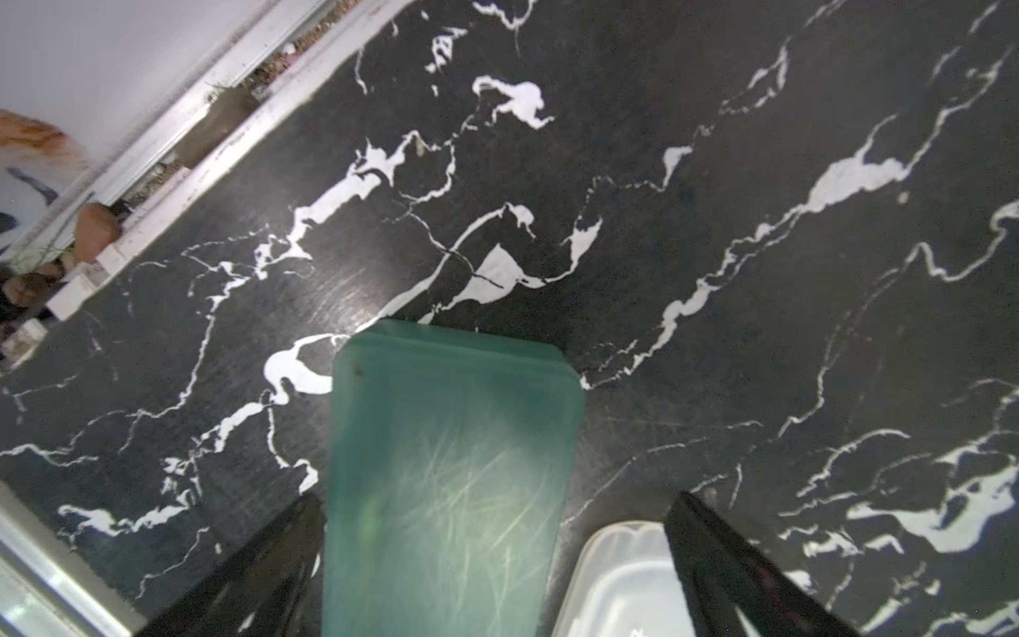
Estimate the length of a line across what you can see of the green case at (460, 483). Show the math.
True size: about 6.6 cm
Edge pixels: (329, 477), (565, 488)
Size in the image = sqrt((565 - 329)^2 + (488 - 477)^2) = 236 px
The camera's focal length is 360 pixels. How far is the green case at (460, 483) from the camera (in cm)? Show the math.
Depth = focal length * true size / size in the image = 360 * 6.6 / 236 = 10.1 cm
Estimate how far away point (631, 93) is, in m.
0.101
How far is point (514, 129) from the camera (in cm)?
10.4
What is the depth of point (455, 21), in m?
0.098
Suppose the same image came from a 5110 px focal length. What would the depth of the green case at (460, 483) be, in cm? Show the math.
Depth = focal length * true size / size in the image = 5110 * 6.6 / 236 = 142.9 cm
